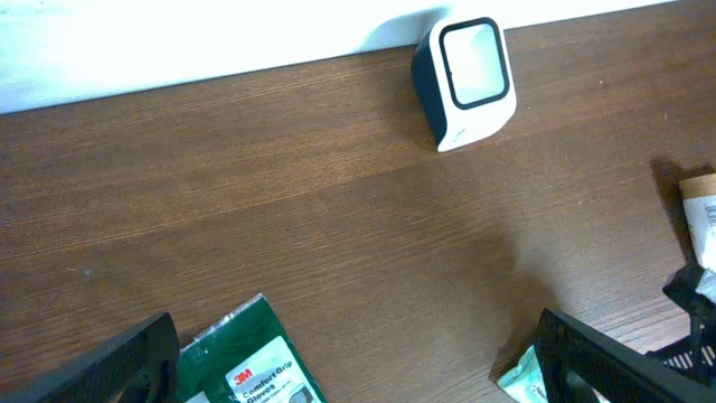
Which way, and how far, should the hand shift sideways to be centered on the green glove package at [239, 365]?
Left by 11.1 centimeters.

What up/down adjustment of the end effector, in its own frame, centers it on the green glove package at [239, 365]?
Down by 21.3 centimeters.

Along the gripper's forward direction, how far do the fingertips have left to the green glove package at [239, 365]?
16.5 centimeters.

